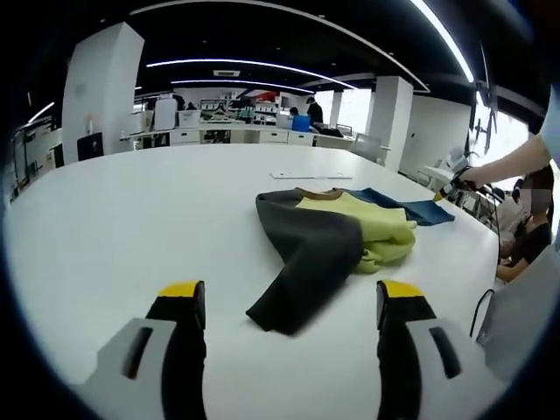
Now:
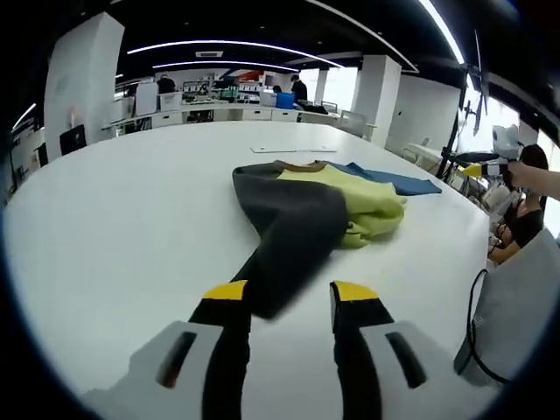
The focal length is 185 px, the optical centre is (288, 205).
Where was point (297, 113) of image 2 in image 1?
[313, 136]
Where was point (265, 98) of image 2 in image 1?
[282, 120]
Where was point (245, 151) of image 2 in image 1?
[265, 177]
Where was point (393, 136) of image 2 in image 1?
[406, 159]
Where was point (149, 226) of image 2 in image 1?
[174, 244]
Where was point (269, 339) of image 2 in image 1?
[292, 352]
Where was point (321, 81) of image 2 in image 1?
[336, 103]
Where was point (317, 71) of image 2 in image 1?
[331, 93]
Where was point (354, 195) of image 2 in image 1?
[369, 223]
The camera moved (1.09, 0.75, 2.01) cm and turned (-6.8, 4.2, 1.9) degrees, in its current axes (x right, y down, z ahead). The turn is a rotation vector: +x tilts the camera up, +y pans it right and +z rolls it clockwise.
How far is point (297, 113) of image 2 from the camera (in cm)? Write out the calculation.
Same point in image 1: (313, 136)
Lens distortion: too large to triangulate
Depth by eye ≈ 241.4 cm
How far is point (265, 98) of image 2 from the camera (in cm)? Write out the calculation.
Same point in image 1: (282, 120)
Lens distortion: too large to triangulate
Depth by eye ≈ 260.9 cm
